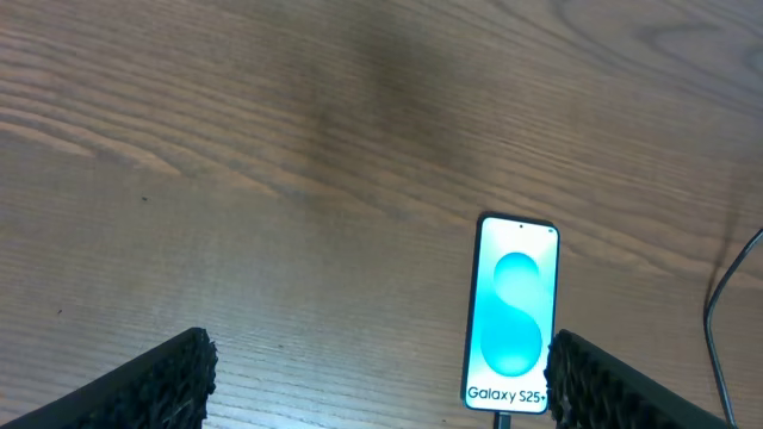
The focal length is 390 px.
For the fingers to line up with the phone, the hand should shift 0.11 meters to the right.
